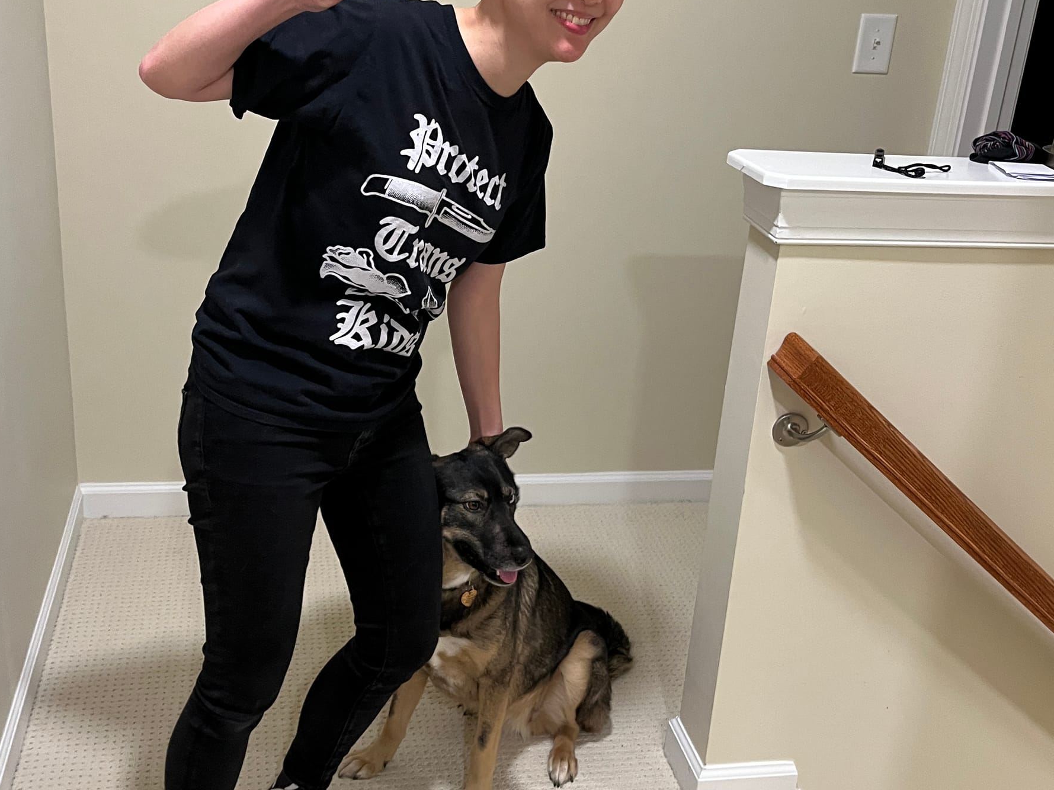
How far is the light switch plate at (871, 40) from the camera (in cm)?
263.1
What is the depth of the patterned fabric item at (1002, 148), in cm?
175.6
